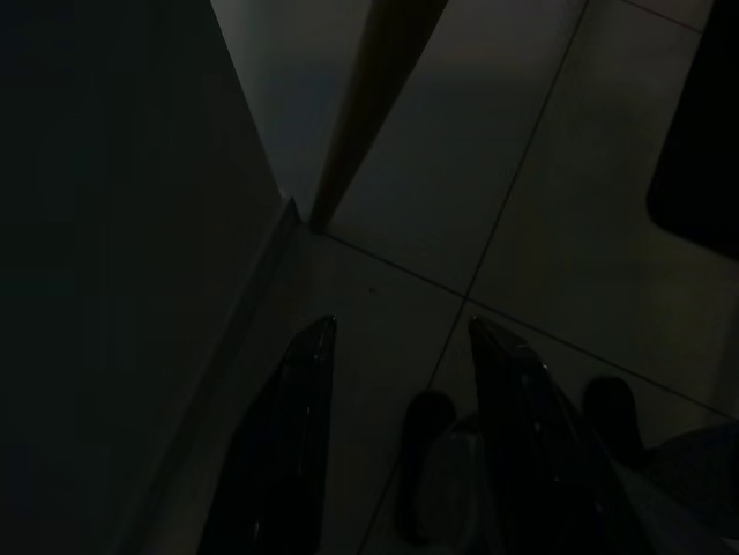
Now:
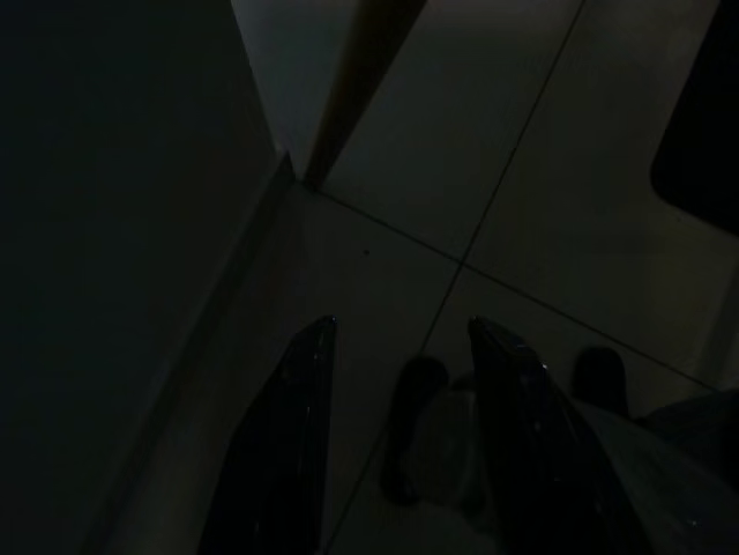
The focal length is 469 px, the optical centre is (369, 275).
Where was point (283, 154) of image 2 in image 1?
[288, 200]
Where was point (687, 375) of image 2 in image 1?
[699, 402]
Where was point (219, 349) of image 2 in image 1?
[231, 390]
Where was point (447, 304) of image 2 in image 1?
[453, 338]
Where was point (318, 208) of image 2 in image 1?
[323, 249]
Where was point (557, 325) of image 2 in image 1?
[563, 356]
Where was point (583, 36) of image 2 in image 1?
[573, 75]
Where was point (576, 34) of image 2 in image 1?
[566, 73]
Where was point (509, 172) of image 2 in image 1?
[508, 207]
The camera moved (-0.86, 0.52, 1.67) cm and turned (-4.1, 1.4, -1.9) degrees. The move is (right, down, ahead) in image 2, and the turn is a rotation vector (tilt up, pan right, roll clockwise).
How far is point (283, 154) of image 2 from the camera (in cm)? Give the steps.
Same point in image 1: (288, 200)
Lens distortion: small
Corrected for the turn = (288, 200) rotated by (4.1, -1.4, 1.9) degrees = (278, 162)
Parallax in y = 162 - 154 = 8 px, too small to triangulate
Depth ~ 61.0 cm
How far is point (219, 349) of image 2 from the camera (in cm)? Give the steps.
Same point in image 1: (231, 390)
Lens distortion: small
Corrected for the turn = (231, 390) rotated by (4.1, -1.4, 1.9) degrees = (217, 351)
Parallax in x = 217 - 219 = -2 px, too small to triangulate
Depth ~ 64.9 cm
